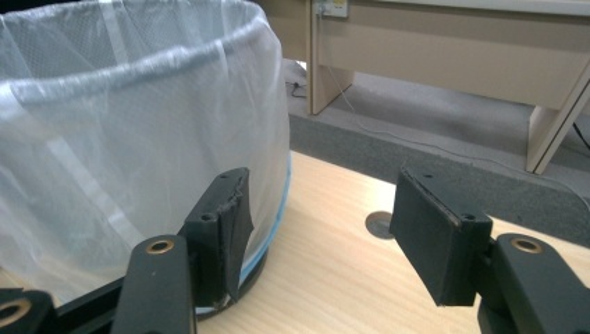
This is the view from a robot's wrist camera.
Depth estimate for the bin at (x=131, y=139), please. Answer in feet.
0.5 feet

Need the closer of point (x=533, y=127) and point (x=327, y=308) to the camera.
Point (x=327, y=308)

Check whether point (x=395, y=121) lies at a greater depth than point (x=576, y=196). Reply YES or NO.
YES

